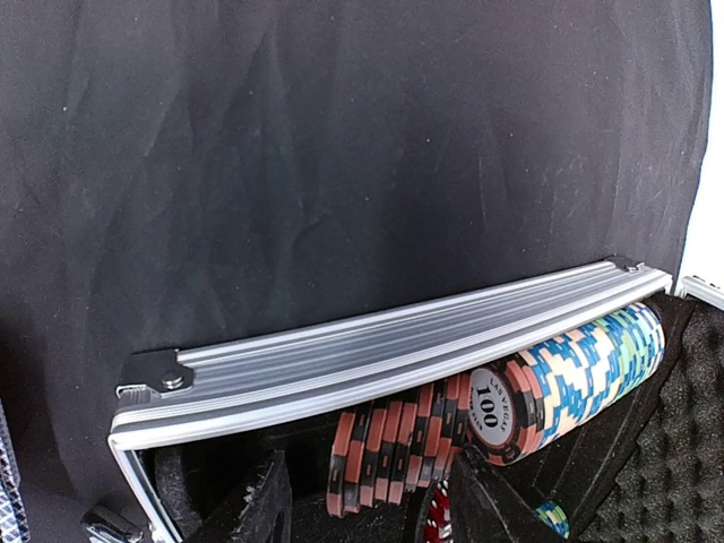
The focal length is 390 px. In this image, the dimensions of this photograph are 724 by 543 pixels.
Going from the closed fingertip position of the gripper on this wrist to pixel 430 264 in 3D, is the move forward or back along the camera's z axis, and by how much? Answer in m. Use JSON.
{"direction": "forward", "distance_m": 0.020}

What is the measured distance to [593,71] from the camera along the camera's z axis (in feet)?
0.384

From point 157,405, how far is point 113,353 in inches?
1.08

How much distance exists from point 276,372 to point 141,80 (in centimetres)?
7.2

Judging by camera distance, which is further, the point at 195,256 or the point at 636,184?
the point at 636,184

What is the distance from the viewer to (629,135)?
137mm

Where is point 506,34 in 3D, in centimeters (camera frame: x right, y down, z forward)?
(4.4, -7.2, 9.8)

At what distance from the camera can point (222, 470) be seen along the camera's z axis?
0.285 ft

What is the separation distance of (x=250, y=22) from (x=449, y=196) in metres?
0.071

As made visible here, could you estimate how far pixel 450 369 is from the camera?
8.7cm

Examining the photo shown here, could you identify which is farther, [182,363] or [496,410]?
[496,410]

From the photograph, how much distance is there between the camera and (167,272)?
0.275 feet

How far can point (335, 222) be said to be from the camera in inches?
3.83

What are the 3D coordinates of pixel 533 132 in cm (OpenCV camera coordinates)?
(5.6, -4.5, 11.4)

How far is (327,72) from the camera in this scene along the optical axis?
0.084 meters

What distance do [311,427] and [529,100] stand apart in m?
0.122

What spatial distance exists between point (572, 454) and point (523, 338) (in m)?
0.138

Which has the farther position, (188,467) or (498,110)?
(498,110)

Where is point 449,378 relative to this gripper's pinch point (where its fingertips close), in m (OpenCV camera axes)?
(0.022, -0.023, 0.007)

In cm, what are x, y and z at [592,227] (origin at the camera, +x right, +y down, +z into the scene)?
(9.7, -1.7, 14.4)

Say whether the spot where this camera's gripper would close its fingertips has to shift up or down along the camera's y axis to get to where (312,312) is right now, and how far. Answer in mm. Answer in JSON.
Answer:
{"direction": "up", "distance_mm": 41}

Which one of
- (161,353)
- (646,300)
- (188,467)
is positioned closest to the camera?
(188,467)

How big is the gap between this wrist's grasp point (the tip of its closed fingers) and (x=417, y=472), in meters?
0.013

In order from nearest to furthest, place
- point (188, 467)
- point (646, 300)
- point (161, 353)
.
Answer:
1. point (188, 467)
2. point (161, 353)
3. point (646, 300)

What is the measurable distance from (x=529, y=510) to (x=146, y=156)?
109 millimetres

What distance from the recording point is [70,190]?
0.068m

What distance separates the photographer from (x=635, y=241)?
0.540 feet
